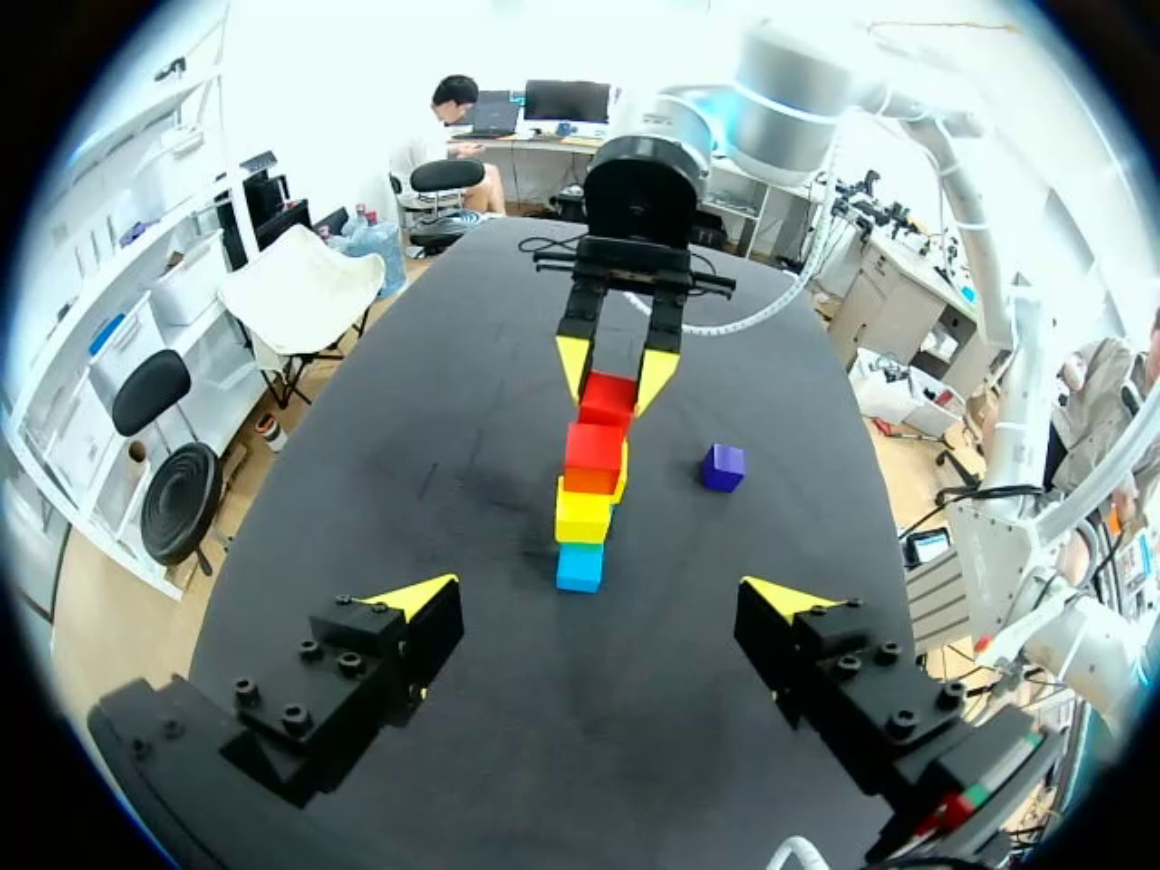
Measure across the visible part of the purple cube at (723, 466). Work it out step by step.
Physical span ≈ 4.3 cm
Edges: (723, 444), (723, 492)
Apparent span = 492 - 444 = 48 px
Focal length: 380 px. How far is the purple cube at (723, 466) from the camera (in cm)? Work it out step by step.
Distance = focal length · physical span / apparent span = 380 · 4.3 / 48 = 34.0 cm
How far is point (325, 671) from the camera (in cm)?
4.9
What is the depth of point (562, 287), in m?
0.531
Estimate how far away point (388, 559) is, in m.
0.265
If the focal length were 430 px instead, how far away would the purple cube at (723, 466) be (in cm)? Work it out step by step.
Distance = focal length · physical span / apparent span = 430 · 4.3 / 48 = 38.5 cm
